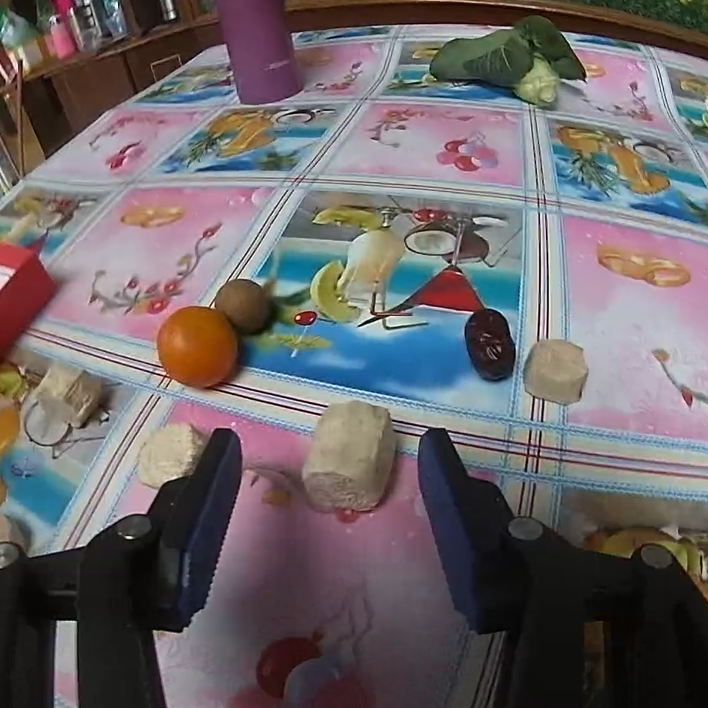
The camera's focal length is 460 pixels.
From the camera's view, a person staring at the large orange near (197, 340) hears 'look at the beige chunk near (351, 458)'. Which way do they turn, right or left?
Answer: right
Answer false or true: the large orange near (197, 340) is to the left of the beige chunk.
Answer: true
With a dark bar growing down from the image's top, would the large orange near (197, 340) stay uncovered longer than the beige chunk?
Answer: no
